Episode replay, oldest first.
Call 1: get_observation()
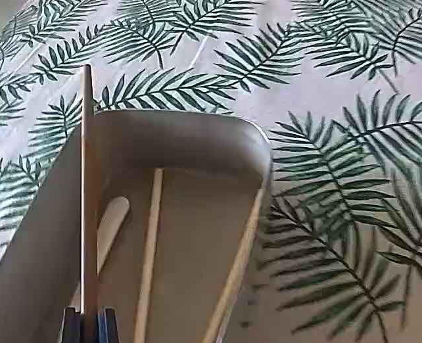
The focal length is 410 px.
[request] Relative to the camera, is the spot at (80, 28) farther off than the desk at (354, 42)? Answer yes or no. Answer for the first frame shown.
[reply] Yes.
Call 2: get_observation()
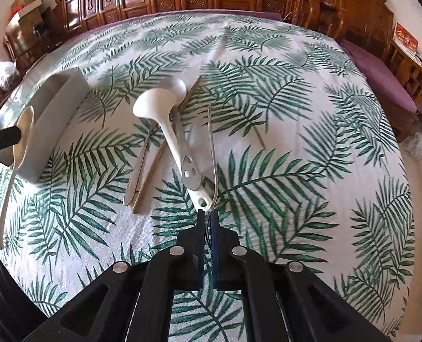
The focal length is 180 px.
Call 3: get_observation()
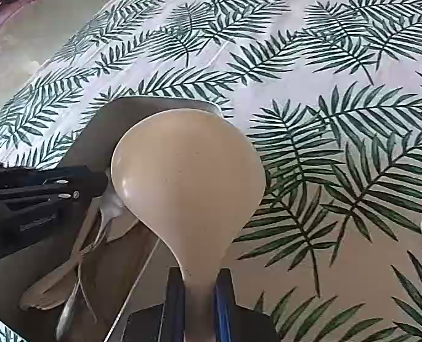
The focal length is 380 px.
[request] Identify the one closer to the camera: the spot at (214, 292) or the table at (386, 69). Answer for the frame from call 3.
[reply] The spot at (214, 292).
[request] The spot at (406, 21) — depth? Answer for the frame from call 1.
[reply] 36.9 cm.
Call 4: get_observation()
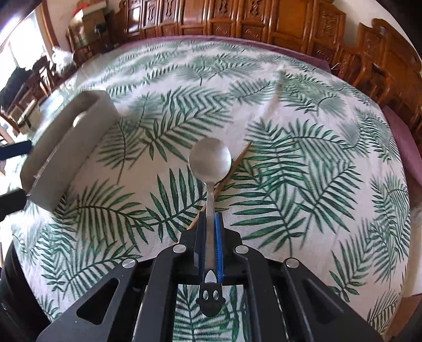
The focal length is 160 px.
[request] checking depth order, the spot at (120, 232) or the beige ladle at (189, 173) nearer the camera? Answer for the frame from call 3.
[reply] The beige ladle at (189, 173).
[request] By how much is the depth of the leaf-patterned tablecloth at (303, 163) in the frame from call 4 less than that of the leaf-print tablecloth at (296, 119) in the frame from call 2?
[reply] 3.4 cm.
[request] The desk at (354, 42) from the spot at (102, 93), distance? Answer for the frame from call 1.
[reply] 24.0 cm.
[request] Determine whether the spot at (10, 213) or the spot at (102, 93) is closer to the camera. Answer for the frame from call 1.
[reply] The spot at (10, 213).
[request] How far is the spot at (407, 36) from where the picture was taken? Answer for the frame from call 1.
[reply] 35.0 cm.
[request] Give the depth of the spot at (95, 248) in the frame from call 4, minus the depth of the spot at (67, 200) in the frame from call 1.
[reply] -10.2 cm.
